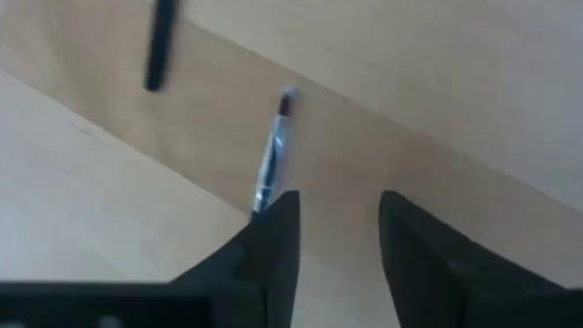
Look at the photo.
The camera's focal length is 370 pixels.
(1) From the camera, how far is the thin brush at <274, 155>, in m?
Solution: Close to 0.12 meters.
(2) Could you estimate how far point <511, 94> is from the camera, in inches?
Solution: The depth is 4 inches.
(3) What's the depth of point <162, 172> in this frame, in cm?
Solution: 13 centimeters from the camera.
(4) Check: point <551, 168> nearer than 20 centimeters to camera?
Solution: yes
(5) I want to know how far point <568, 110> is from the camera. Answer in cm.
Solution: Point <568, 110> sits about 9 centimeters away.
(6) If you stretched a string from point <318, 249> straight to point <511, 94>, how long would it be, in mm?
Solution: Somewhere around 69 millimeters.
